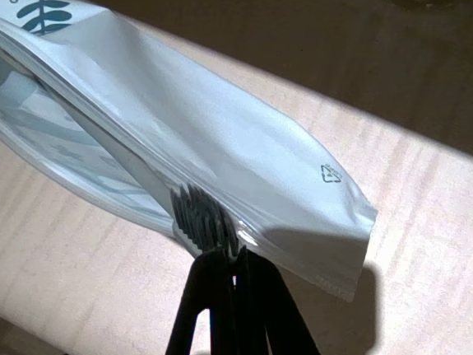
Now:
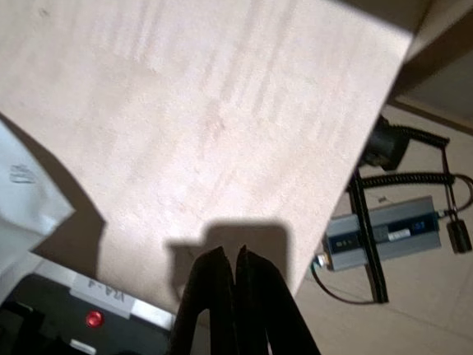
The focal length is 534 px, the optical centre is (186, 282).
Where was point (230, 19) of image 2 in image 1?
[365, 179]
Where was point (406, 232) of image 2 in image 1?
out of view
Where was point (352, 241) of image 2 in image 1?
hidden
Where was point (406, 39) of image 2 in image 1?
out of view
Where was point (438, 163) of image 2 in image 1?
out of view
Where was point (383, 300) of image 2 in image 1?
out of view
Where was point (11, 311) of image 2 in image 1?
out of view
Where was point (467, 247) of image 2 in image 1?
out of view
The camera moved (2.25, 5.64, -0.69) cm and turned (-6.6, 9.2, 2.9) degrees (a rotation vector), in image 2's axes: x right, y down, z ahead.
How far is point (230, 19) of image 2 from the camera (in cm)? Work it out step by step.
In image 1: (365, 179)
Lens distortion: small
With the camera's turn undone = (365, 179) rotated by (6.6, -9.2, -2.9) degrees = (271, 112)
Disparity in y = 112 - 19 = 93 px
Pixels from centre = 112 - 282 = -170 px
Depth = (focal length * move down - pixels from centre * move ahead) / disparity = (534 * 5.64 - (-170) * (-0.69)) / 93 = (3011.76 - 117.3) / 93 = 2894.46 / 93 = 31.1 cm
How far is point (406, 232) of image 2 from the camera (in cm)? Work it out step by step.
In image 1: out of view, so can't triangulate
Estimated depth: about 106.8 cm
